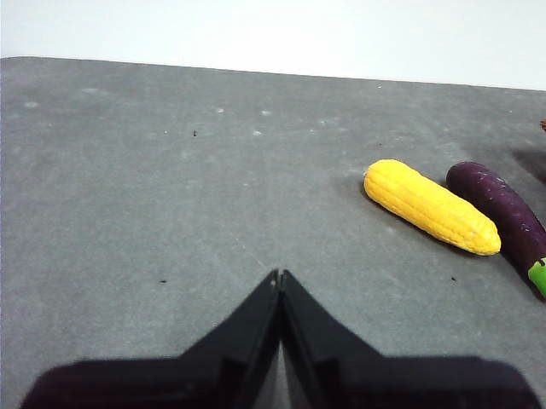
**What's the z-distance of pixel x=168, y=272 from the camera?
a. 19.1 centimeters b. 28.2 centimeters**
b.

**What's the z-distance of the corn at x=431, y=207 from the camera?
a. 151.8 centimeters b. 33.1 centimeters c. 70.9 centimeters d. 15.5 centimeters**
b.

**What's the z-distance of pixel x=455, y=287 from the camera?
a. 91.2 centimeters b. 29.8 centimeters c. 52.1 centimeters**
b.

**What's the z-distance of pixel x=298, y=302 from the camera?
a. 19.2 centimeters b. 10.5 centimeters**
b.

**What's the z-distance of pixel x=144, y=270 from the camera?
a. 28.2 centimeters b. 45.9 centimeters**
a.

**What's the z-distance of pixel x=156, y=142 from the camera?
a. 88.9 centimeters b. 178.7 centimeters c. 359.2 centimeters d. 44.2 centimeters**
d.

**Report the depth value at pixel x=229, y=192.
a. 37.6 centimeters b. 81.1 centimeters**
a.

